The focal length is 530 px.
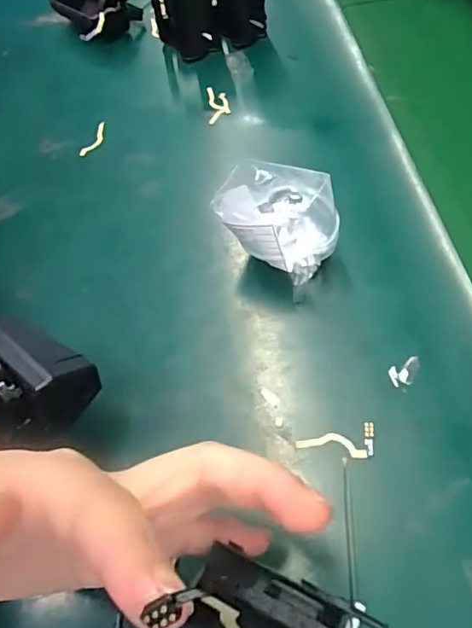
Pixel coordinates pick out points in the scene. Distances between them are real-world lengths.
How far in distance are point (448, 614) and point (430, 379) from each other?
108mm

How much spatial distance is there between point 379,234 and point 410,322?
0.205 ft

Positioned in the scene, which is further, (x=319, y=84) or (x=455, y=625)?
(x=319, y=84)

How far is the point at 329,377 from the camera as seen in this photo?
1.011ft

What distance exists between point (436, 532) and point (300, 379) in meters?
0.102

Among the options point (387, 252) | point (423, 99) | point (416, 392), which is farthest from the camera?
point (423, 99)

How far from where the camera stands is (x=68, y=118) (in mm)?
440

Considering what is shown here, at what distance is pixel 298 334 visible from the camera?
1.057 feet

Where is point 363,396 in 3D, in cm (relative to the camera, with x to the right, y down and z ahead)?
(7.3, 4.5, 30.0)

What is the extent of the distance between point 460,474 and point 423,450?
21 millimetres

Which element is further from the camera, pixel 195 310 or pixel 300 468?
pixel 195 310

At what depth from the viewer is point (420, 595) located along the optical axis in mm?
260

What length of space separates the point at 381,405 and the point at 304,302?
0.078 meters

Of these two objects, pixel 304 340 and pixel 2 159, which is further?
pixel 2 159

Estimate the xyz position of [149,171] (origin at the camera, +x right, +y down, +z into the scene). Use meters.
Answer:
(-0.065, -0.110, 0.403)

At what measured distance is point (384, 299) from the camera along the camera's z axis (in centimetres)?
31.9

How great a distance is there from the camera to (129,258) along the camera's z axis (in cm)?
36.4

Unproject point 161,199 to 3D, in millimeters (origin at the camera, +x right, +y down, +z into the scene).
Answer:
(-54, -87, 391)

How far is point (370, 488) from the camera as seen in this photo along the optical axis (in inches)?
10.97

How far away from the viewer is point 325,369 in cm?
31.0

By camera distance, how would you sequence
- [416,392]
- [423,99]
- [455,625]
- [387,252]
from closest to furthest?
[455,625], [416,392], [387,252], [423,99]

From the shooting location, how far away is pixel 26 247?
380mm

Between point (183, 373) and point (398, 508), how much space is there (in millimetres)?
137
